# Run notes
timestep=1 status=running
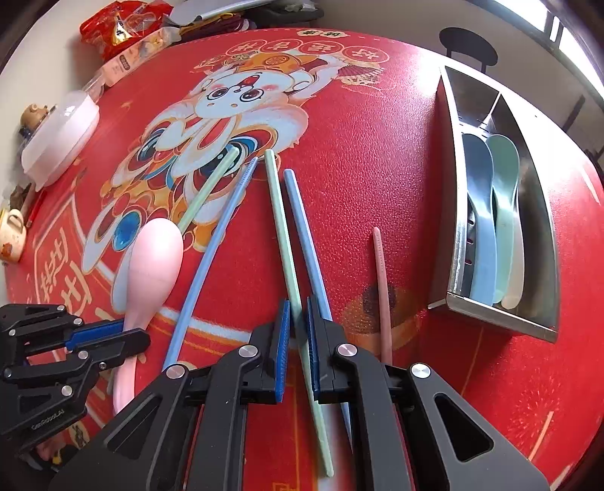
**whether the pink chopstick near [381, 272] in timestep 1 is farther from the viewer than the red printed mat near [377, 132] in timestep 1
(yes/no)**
no

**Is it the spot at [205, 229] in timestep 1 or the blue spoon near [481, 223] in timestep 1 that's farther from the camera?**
the spot at [205, 229] in timestep 1

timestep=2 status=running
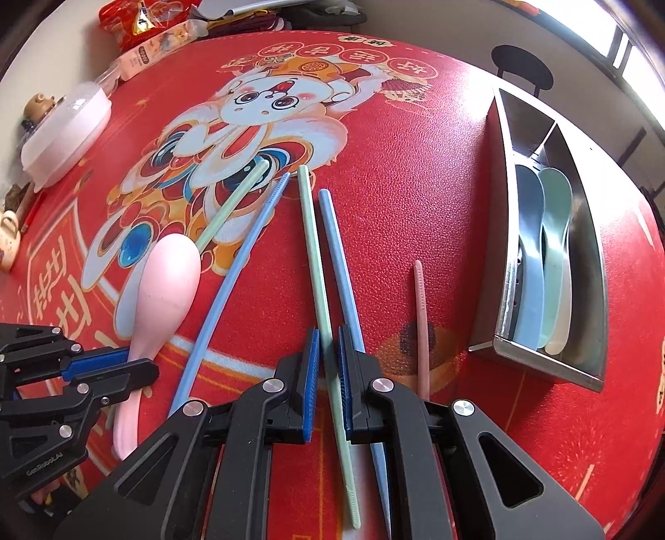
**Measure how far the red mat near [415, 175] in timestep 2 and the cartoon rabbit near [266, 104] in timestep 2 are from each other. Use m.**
approx. 0.171 m

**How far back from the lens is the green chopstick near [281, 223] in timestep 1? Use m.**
approx. 0.145 m

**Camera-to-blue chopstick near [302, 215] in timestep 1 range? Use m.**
approx. 0.146 m

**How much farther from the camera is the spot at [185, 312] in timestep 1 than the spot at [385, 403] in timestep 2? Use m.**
0.058 m

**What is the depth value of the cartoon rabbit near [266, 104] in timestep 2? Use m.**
approx. 0.215 m

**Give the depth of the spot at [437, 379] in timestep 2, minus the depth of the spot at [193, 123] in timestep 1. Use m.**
-0.090 m

